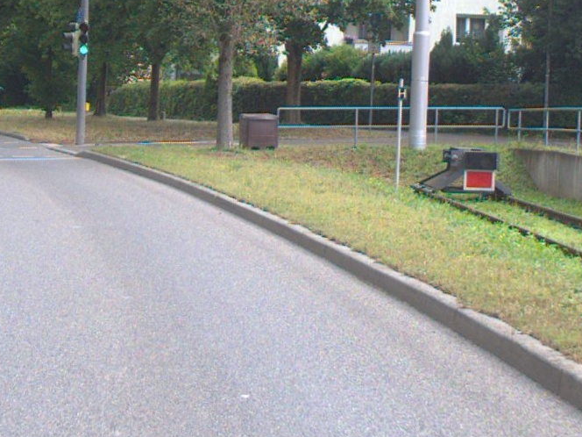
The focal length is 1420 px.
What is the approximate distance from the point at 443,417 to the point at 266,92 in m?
46.3

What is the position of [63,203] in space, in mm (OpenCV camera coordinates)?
(-3124, -194, 19336)

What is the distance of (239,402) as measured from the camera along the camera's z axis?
7252 millimetres

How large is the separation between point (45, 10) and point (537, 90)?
15.3 meters

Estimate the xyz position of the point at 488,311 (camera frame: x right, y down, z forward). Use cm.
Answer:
(127, 56, 932)

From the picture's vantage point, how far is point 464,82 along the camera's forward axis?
151ft

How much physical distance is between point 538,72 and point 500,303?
35828 mm

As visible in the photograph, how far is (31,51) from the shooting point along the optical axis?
163 ft

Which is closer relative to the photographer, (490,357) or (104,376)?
(104,376)

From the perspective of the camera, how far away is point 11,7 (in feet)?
150

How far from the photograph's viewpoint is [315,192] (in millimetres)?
18707

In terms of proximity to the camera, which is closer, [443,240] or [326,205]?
[443,240]

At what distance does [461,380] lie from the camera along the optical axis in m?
7.82

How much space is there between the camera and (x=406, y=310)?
10.2 meters

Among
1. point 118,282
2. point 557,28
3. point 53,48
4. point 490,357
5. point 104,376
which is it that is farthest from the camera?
point 53,48

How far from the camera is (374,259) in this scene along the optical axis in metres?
12.0

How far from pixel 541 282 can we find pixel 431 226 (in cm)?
490

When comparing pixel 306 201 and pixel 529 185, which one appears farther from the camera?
pixel 529 185

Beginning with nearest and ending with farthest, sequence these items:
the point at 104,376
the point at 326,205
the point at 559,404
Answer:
the point at 559,404, the point at 104,376, the point at 326,205

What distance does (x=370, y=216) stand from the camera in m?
15.3

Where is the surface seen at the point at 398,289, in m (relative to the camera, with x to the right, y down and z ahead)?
(0.82, 0.51, 11.06)

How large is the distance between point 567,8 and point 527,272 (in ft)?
100

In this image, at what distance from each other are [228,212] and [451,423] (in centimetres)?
1134
